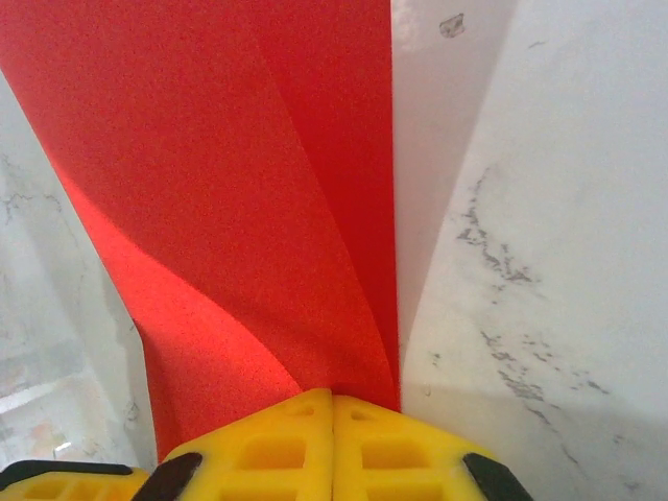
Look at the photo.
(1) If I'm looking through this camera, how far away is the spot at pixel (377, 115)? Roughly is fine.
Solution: 7 cm
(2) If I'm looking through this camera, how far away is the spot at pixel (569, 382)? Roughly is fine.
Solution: 5 cm
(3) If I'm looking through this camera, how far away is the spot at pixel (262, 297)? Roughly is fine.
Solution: 10 cm
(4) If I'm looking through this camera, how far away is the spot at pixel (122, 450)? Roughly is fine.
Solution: 15 cm
